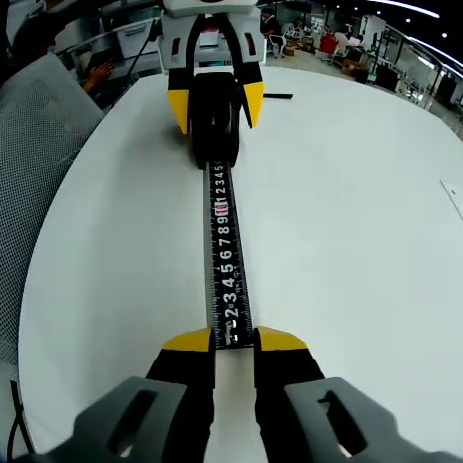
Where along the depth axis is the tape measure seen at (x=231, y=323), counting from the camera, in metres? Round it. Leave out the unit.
0.12
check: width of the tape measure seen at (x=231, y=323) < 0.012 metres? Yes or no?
no
